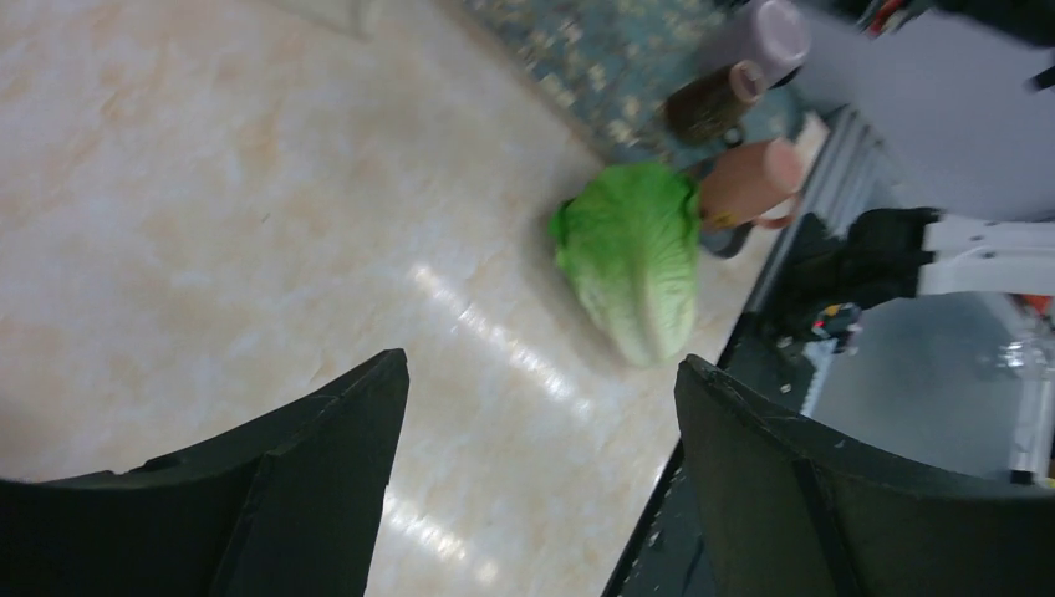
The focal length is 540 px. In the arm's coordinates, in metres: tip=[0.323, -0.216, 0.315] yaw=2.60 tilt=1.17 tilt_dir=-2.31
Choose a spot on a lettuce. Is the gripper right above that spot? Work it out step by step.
Lettuce: pixel (632, 256)
Where the gripper would land: (377, 415)
Offset right in the image ≈ 0.185 m
Offset up in the image ≈ 0.129 m
Image right, in the arm's axes = (cos(yaw), sin(yaw)) = (cos(2.60), sin(2.60)) = (-0.857, 0.516)
Image up, in the arm's axes = (-sin(yaw), cos(yaw)) = (-0.516, -0.857)
Move = offset right · image right + offset up · image up = 0.185 · (-0.857, 0.516) + 0.129 · (-0.516, -0.857) = (-0.225, -0.015) m
New position = tip + move = (0.323, -0.216) + (-0.225, -0.015) = (0.098, -0.231) m
Distance to move = √((-0.225)² + (-0.015)²) = 0.225 m
Lined up (within 0.02 m)? 0.225 ≥ 0.02, so no
